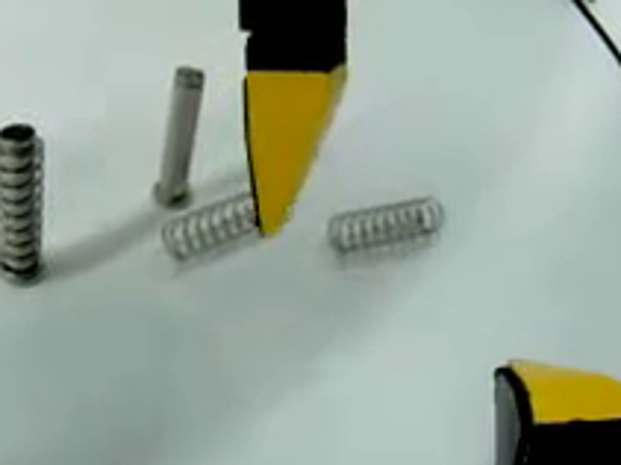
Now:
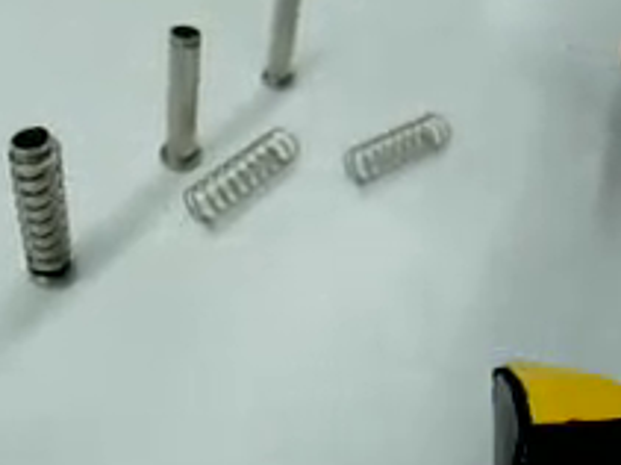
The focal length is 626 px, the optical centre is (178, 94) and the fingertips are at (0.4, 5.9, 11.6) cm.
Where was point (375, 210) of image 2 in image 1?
[351, 278]
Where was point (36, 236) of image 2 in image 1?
[10, 231]
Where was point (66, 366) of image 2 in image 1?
[11, 359]
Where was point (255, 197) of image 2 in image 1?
[233, 245]
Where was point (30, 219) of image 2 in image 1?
[7, 212]
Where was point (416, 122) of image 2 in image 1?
[411, 203]
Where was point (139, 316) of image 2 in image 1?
[94, 329]
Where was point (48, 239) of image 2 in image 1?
[22, 236]
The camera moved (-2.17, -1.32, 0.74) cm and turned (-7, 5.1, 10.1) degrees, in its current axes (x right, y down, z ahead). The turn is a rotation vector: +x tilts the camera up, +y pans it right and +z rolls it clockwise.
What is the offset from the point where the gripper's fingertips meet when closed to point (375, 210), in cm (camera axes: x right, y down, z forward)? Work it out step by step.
Same point in image 1: (351, 278)
Lens distortion: large, but it mostly cancels out here
Without the rotation = (351, 278) rotated by (7, -5.1, -10.1) degrees = (311, 168)
Disparity in x = 311 - 375 = -64 px
Pixels from centre = 311 - 178 = 133 px
Depth = (focal length · move right - pixels from centre · move ahead) / disparity = (626 · (-2.17) - 133 · 0.74) / (-64) = (-1358.42 - 98.42) / (-64) = -1456.84 / (-64) = 22.8 cm
Right of the camera ≈ 7.5 cm
Down from the camera ≈ 4.4 cm
From the fingertips = (right, down, depth) - fingertips = (7.5, 4.4, 22.8) - (0.4, 5.9, 11.6) = (7.1, -1.5, 11.2) cm
Would closing now pinch that exact spot? no
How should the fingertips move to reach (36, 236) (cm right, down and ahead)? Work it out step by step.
Same point in image 1: (10, 231)
Lens distortion: small
Without the rotation = (10, 231) rotated by (7, -5.1, -10.1) degrees = (-26, 188)
Disparity in x = -26 - 36 = -62 px
Pixels from centre = -26 - 178 = -204 px
Depth = (focal length · move right - pixels from centre · move ahead) / disparity = (626 · (-2.17) - (-204) · 0.74) / (-62) = (-1358.42 - (-150.96)) / (-62) = -1207.46 / (-62) = 19.5 cm
Right of the camera ≈ -4.6 cm
Down from the camera ≈ 4.6 cm
From the fingertips = (right, down, depth) - fingertips = (-4.6, 4.6, 19.5) - (0.4, 5.9, 11.6) = (-5.0, -1.3, 7.9) cm
Would closing now pinch that exact spot? no
